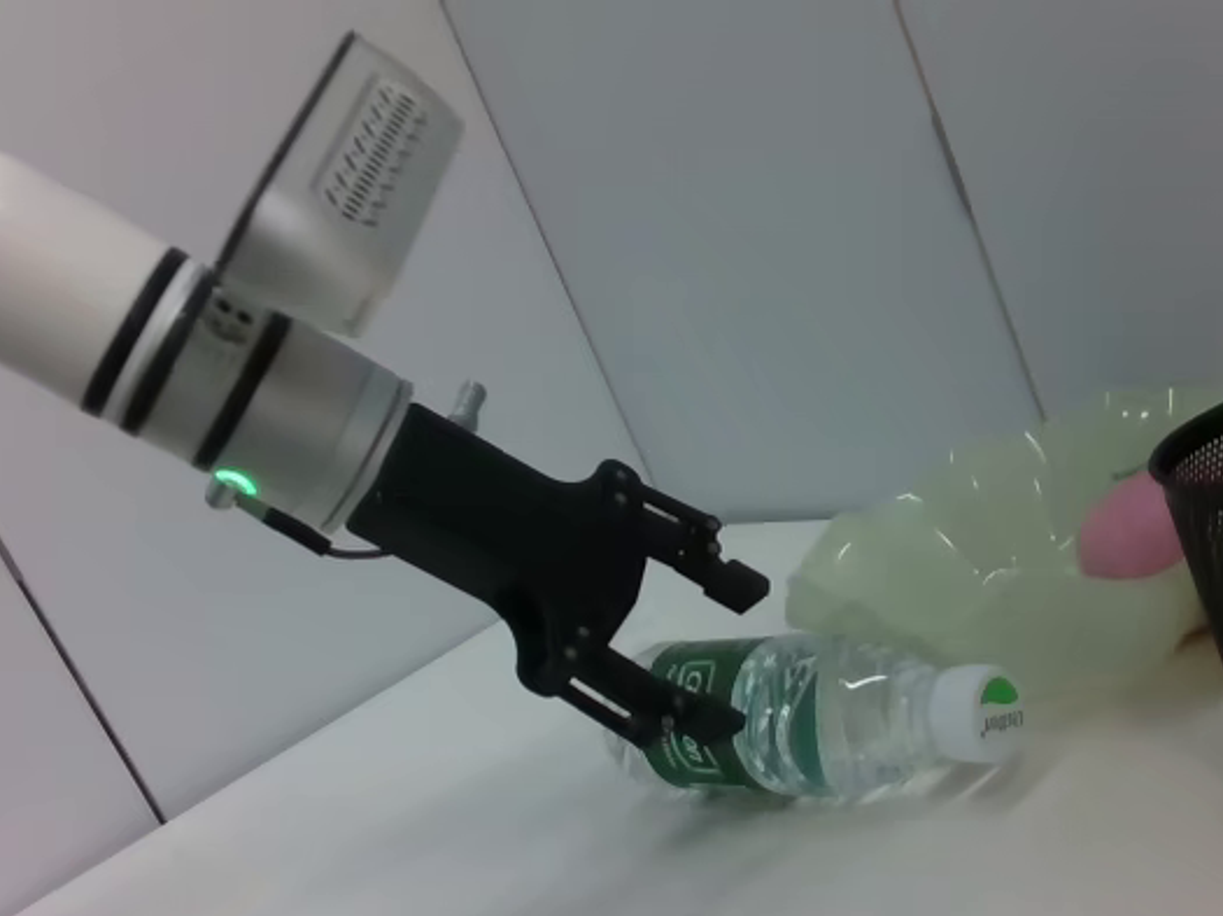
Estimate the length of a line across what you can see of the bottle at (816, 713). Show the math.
Real size ≈ 5.6 cm
Edge pixels: (813, 795), (820, 636)
Size in pixels = √((820 − 813)² + (795 − 636)²) = 159 px
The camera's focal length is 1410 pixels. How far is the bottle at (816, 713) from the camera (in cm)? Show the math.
Depth = focal length × real size ÷ size in pixels = 1410 × 5.6 ÷ 159 = 49.7 cm
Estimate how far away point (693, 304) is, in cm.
87.8
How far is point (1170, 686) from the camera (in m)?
0.501
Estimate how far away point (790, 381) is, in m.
0.838
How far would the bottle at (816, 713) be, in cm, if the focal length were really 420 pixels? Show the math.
Depth = focal length × real size ÷ size in pixels = 420 × 5.6 ÷ 159 = 14.8 cm
